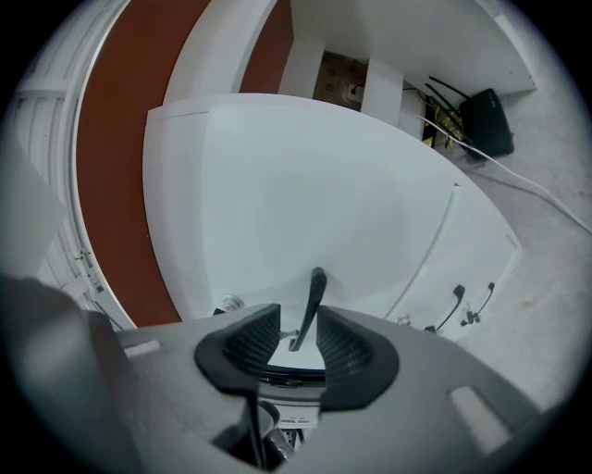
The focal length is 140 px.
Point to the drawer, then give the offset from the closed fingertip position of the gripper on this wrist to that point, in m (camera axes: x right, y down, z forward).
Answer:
(306, 193), offset (0.012, -0.078, -0.025)

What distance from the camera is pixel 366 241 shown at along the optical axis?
0.294ft

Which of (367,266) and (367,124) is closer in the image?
(367,124)

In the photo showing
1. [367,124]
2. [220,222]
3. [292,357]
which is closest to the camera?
[367,124]

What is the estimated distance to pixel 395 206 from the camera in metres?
0.080

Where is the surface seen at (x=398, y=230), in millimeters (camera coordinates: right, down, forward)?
(70, -5, 86)

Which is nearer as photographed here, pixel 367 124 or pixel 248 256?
pixel 367 124

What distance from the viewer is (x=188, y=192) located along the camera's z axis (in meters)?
0.087

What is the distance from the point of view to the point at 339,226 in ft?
0.285

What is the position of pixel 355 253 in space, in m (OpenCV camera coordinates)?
(0.041, 0.012, 0.093)

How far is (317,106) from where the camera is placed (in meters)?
0.061

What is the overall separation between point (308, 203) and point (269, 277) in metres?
0.064

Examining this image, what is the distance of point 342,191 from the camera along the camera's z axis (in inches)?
3.11

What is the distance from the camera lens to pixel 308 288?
107mm

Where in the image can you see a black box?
[485, 118]

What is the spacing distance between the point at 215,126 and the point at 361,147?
0.092 meters

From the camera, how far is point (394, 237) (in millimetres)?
88

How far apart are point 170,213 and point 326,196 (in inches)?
4.94

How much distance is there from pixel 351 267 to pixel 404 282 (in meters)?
0.058
